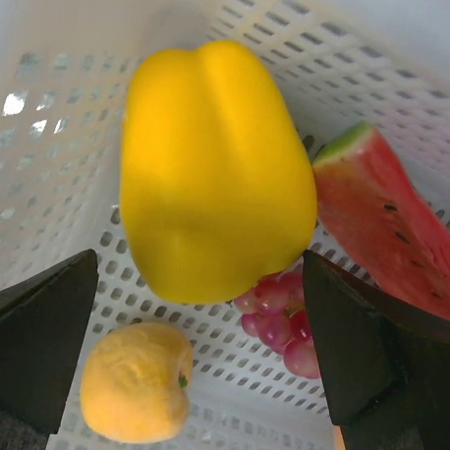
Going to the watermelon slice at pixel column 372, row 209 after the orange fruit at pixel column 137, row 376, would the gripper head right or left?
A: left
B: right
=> B
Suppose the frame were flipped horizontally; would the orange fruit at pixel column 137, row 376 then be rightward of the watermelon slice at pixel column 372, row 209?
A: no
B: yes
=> B
